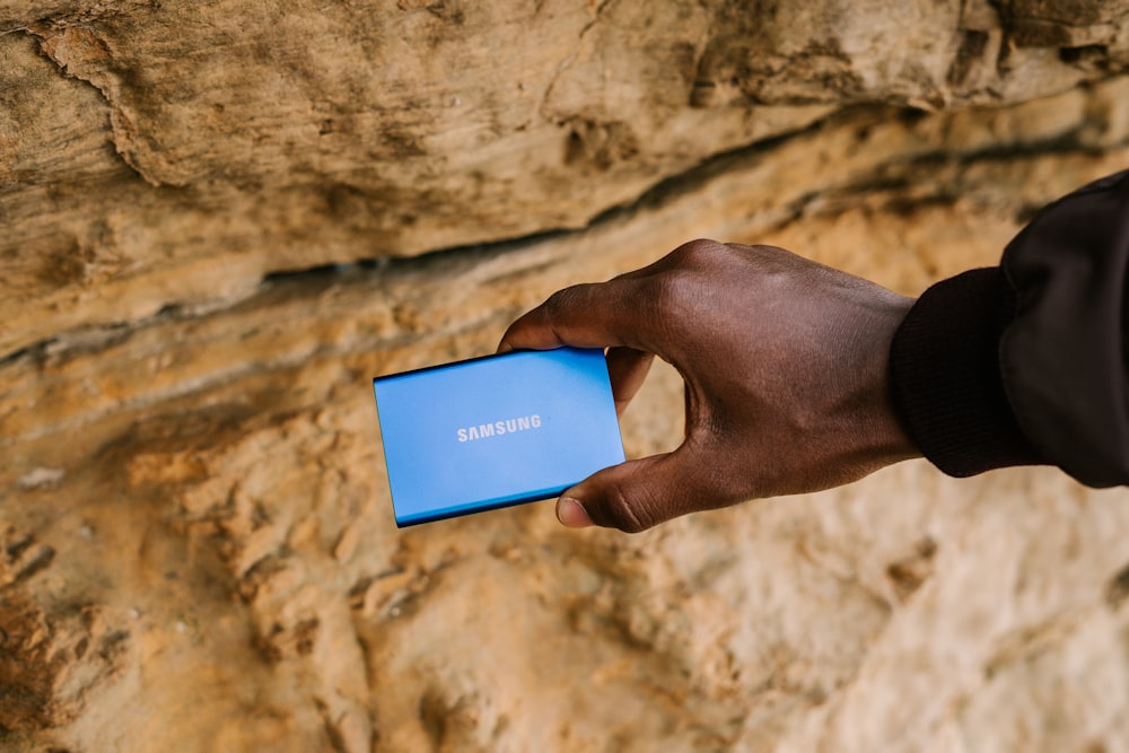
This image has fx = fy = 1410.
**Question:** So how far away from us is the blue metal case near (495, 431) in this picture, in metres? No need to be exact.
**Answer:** The blue metal case near (495, 431) sits about 0.51 metres away.

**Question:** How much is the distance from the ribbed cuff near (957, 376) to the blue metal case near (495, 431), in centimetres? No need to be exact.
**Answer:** Roughly 16 centimetres.

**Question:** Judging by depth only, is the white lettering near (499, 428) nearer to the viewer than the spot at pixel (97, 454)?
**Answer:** yep

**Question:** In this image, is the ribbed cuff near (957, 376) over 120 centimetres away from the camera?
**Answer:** nope

